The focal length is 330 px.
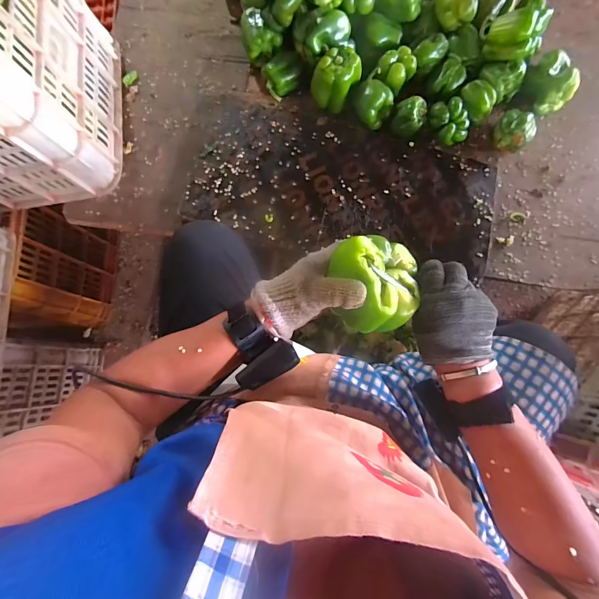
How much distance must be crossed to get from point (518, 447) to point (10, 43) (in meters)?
0.75

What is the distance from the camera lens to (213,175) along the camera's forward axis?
1.970ft

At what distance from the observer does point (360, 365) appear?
0.48 meters

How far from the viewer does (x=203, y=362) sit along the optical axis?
0.36m

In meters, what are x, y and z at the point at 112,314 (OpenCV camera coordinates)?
(-0.506, 0.039, 0.902)

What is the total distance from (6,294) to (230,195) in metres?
0.43

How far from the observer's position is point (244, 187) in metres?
0.59

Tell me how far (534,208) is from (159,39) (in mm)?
807

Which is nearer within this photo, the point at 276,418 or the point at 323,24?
the point at 276,418

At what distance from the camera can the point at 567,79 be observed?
21.73 inches

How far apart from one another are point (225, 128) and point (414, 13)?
39.7 centimetres

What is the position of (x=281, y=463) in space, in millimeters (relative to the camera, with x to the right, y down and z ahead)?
(-11, 99, 201)

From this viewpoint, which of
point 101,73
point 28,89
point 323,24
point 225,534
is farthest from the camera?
point 101,73

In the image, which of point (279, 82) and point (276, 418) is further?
point (279, 82)

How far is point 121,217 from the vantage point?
2.027 ft

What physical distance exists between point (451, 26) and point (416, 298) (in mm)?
572

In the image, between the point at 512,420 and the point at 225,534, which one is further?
the point at 512,420

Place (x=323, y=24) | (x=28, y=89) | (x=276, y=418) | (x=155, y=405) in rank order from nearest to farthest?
(x=276, y=418)
(x=155, y=405)
(x=28, y=89)
(x=323, y=24)

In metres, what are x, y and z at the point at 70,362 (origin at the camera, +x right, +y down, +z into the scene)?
(-0.528, 0.144, 0.768)

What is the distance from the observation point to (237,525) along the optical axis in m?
0.17

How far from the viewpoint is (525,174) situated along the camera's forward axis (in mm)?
601

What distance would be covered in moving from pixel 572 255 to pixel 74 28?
942 millimetres

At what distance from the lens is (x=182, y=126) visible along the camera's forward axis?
639 mm
